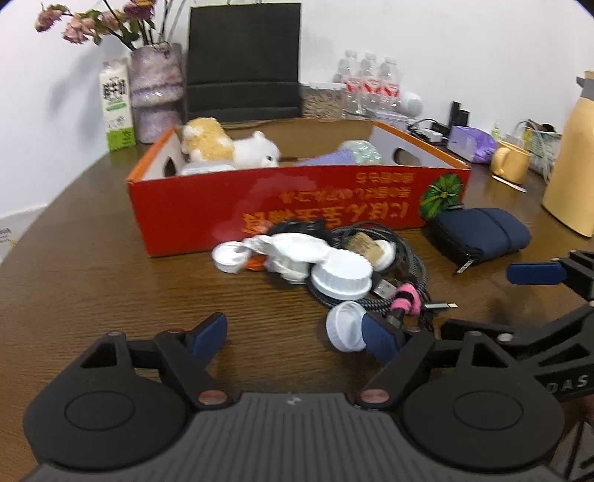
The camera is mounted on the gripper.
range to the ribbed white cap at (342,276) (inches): 6.8
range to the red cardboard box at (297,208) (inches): 8.8
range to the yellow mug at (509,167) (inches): 18.2
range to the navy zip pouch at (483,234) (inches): 8.8
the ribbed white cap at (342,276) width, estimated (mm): 41
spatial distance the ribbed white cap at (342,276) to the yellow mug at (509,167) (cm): 57.2
